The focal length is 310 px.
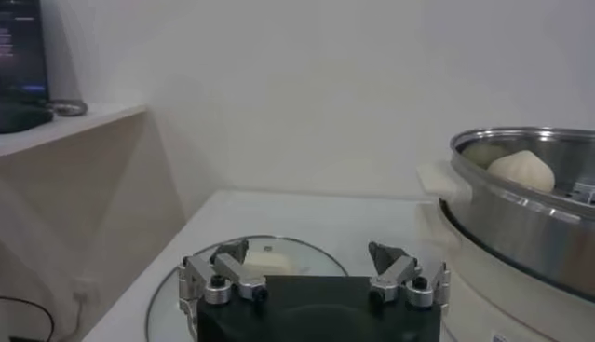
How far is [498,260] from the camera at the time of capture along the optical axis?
0.274 meters

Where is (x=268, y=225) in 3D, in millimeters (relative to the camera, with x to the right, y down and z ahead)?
(-57, 108, 605)

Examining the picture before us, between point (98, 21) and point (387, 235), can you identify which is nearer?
point (387, 235)

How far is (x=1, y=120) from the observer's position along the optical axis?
486 millimetres

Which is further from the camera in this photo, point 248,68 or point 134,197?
point 134,197

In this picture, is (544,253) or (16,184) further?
(16,184)

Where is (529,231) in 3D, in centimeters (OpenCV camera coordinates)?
(19.2, 5.0, 25.1)

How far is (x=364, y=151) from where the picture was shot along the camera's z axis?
68.5 centimetres

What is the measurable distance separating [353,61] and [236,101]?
0.891 feet

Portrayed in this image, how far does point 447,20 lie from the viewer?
1.891ft

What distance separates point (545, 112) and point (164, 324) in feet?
2.511

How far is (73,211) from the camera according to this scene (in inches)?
35.09

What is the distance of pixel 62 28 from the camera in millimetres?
704

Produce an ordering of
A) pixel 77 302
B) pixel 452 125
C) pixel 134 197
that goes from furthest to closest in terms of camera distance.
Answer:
pixel 77 302 → pixel 134 197 → pixel 452 125

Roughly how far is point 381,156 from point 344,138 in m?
0.092

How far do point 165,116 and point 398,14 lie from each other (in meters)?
0.562

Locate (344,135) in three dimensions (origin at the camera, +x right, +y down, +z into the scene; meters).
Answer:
(0.105, -0.079, 0.681)

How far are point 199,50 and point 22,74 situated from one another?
42.6 centimetres

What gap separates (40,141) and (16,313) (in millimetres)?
1034

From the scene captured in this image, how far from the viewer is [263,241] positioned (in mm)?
542

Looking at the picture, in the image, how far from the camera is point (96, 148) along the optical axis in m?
0.803

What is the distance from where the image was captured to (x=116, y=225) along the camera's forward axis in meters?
0.884

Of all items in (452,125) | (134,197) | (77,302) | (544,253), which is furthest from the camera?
(77,302)
